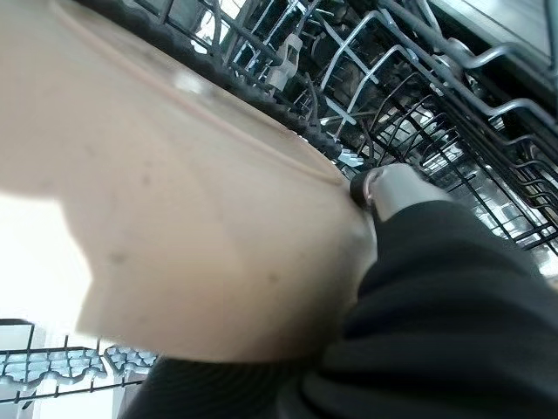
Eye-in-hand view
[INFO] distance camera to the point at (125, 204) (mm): 61
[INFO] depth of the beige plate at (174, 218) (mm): 64
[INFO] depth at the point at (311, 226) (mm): 80
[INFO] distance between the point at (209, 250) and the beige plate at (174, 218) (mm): 11
